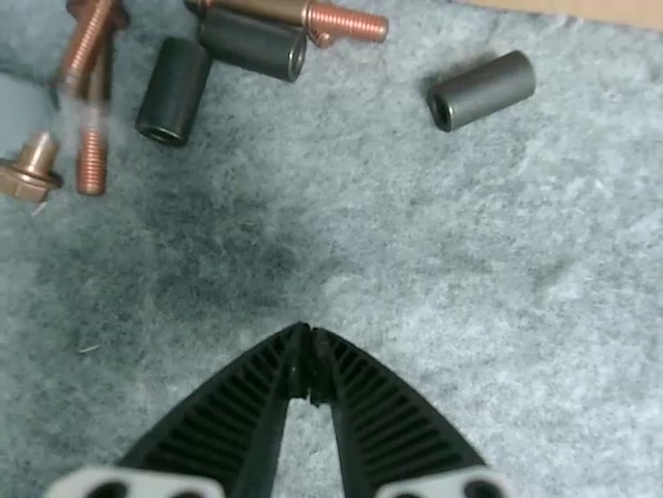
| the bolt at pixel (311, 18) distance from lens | 6 inches |
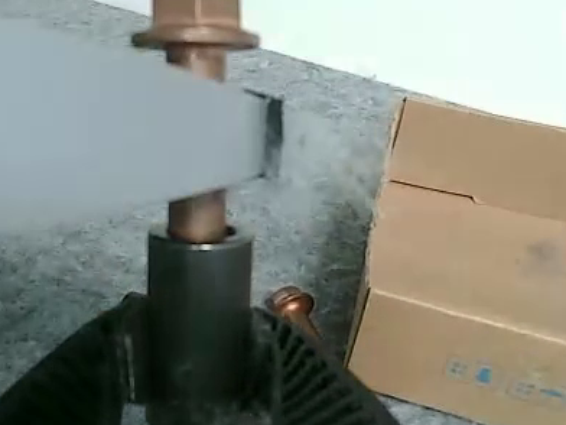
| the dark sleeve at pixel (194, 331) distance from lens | 4 inches |
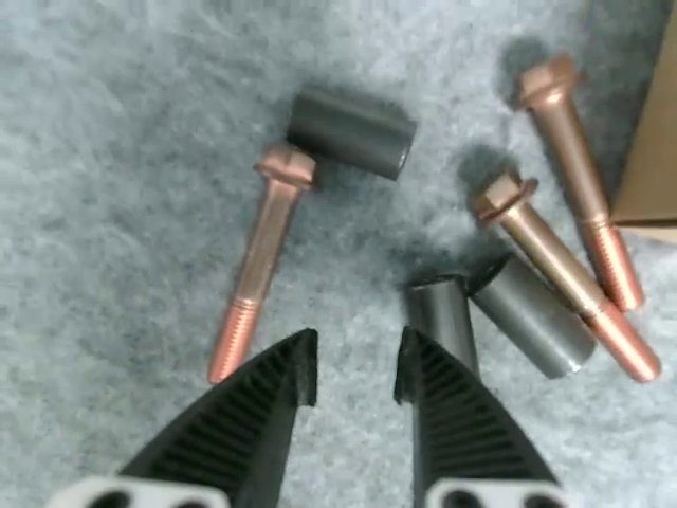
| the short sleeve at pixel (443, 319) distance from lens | 5 inches |
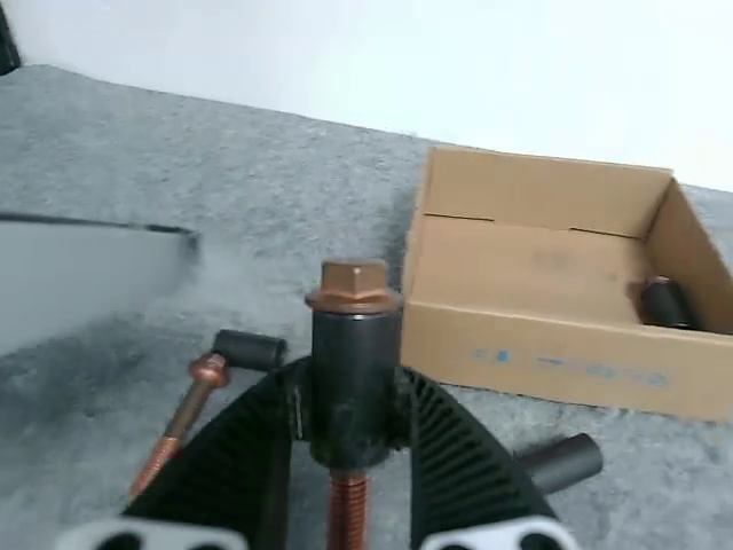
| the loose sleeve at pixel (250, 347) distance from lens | 10 inches |
